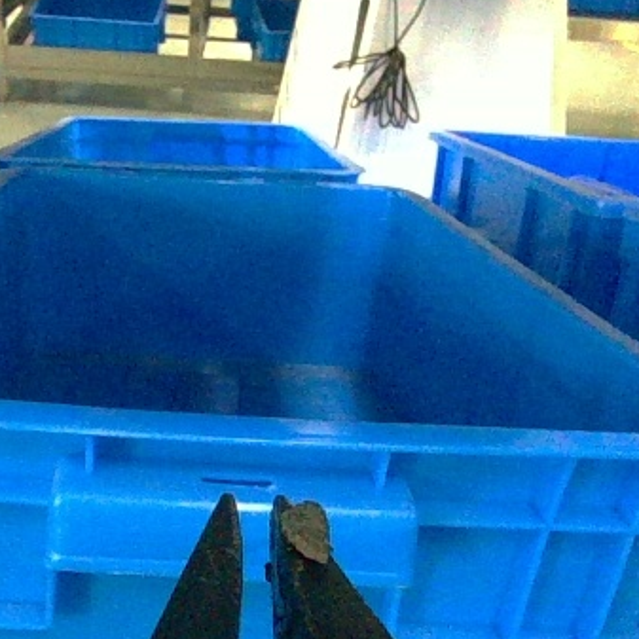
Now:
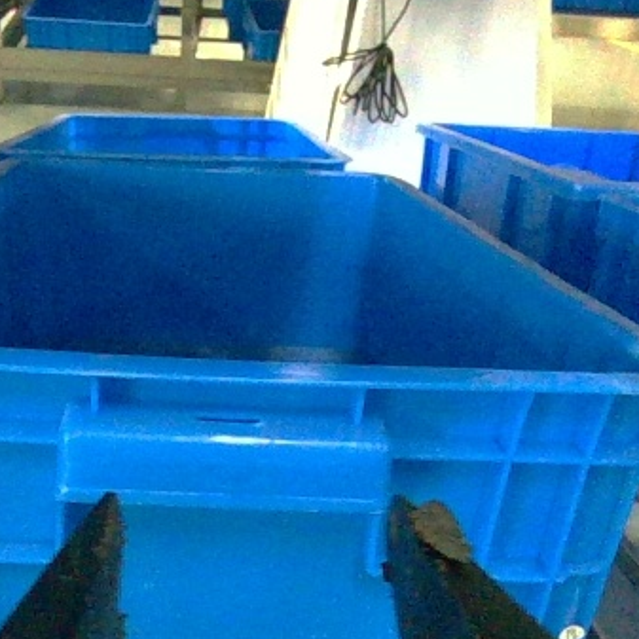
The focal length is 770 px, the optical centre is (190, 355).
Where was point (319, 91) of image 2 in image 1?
[329, 94]
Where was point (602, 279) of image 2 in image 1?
[626, 301]
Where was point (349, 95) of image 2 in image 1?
[360, 99]
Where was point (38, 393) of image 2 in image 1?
[28, 450]
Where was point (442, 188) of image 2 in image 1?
[456, 198]
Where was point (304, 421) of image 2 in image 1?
[321, 485]
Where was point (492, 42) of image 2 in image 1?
[506, 47]
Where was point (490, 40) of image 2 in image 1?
[504, 45]
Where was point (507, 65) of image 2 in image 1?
[521, 70]
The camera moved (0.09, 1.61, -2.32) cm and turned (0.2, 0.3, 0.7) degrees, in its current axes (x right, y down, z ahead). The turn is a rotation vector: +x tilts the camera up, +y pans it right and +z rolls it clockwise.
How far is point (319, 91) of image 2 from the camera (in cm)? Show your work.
Match in image 1: (329, 94)
Lens distortion: small
With the camera's turn undone = (329, 94) rotated by (-0.2, -0.3, -0.7) degrees = (322, 96)
Disparity in y = 96 - 91 = 5 px, too small to triangulate
Depth by eye ~ 135.8 cm
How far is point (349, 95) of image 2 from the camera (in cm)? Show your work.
Match in image 1: (360, 99)
Lens distortion: small
With the camera's turn undone = (360, 99) rotated by (-0.2, -0.3, -0.7) degrees = (352, 100)
Disparity in y = 100 - 95 = 5 px, too small to triangulate
Depth by eye ~ 128.7 cm
